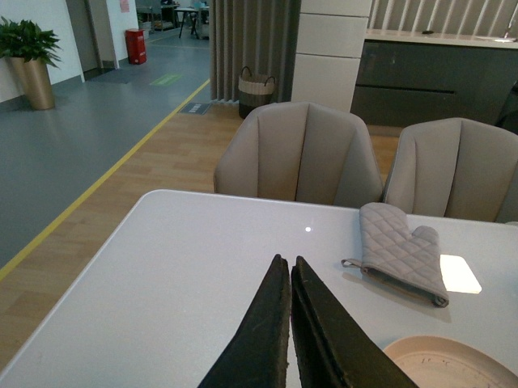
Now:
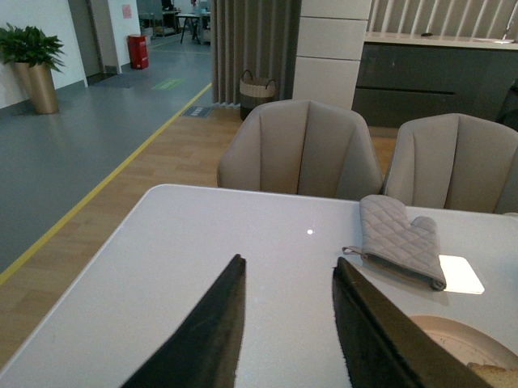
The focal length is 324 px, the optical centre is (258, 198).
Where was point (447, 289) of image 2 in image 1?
[449, 306]
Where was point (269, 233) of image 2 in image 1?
[266, 243]
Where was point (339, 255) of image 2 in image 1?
[338, 267]
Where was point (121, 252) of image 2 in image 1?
[113, 263]
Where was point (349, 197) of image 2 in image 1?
[349, 204]
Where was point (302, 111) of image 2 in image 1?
[301, 115]
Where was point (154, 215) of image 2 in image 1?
[149, 223]
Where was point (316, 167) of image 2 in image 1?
[315, 172]
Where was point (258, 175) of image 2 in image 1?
[256, 178]
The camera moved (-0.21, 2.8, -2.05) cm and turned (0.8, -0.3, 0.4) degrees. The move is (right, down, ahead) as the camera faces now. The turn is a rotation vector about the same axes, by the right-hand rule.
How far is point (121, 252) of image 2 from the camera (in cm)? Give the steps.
In image 1: (113, 263)
Lens distortion: small
With the camera's turn undone = (113, 263) rotated by (-0.8, 0.3, -0.4) degrees = (115, 269)
Shift in y = 269 - 252 = 17 px
Pixels from centre = 269 - 198 = 71 px
Depth = (focal length * move down - pixels from centre * move ahead) / shift = (324 * 2.8 - 71 * (-2.05)) / 17 = (907.2 - (-145.55)) / 17 = 1052.75 / 17 = 61.9 cm
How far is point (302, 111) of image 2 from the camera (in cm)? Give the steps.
In image 1: (301, 115)
Lens distortion: small
With the camera's turn undone = (301, 115) rotated by (-0.8, 0.3, -0.4) degrees = (302, 119)
Shift in y = 119 - 111 = 8 px, too small to triangulate
Depth: about 94.6 cm
